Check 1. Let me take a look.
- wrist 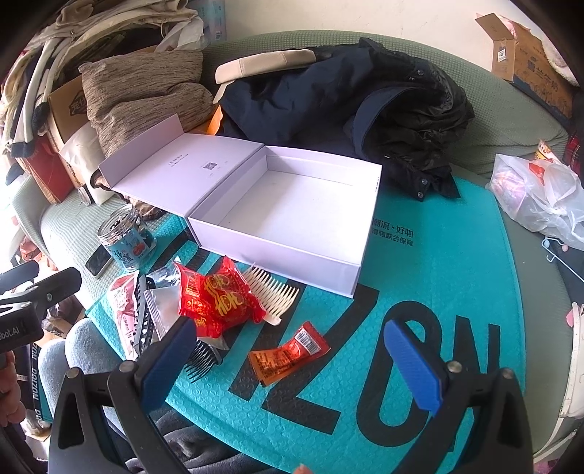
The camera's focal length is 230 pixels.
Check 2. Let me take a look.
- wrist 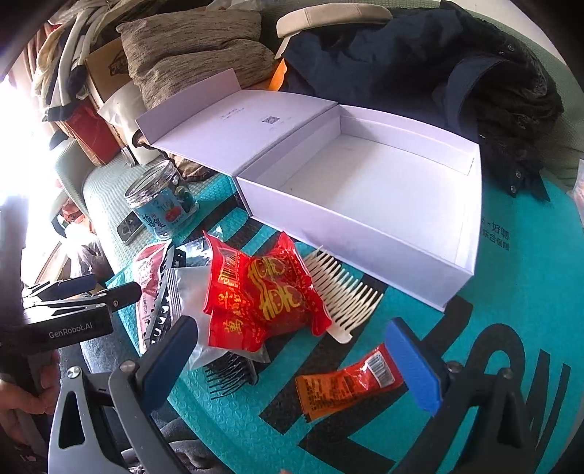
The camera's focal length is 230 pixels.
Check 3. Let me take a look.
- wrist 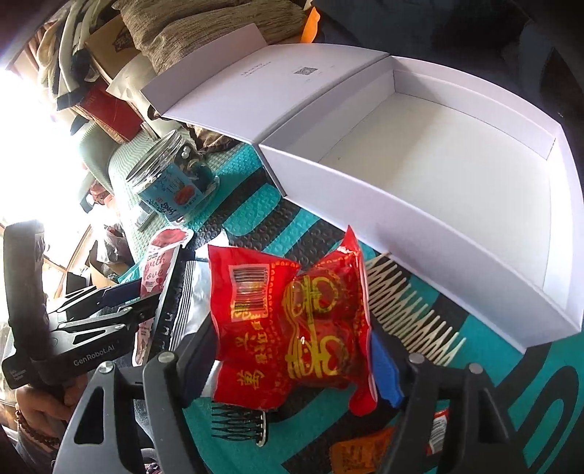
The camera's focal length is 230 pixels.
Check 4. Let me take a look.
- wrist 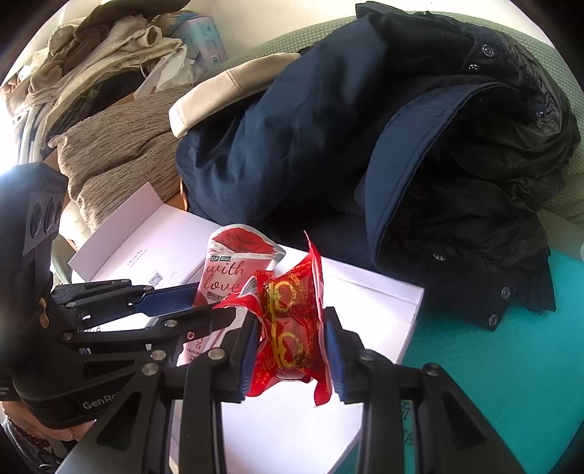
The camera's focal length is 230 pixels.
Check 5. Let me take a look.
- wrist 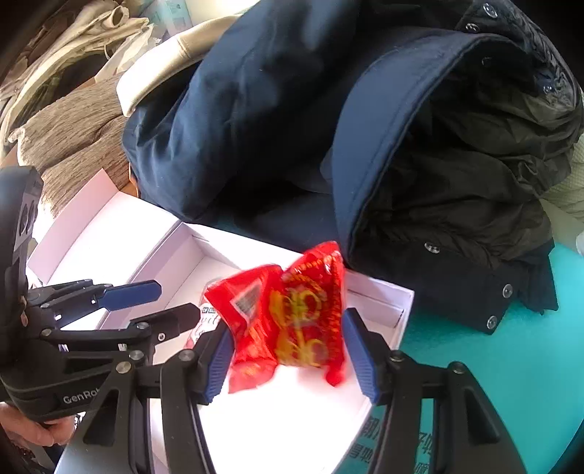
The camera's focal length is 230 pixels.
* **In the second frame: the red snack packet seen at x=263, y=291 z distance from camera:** 16.0 cm
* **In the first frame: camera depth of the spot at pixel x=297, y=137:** 36.4 cm
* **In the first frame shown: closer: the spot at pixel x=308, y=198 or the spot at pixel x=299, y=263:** The spot at pixel x=299, y=263
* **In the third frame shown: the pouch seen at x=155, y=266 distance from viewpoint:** 19.2 cm
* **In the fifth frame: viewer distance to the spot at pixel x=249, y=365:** 11.7 cm
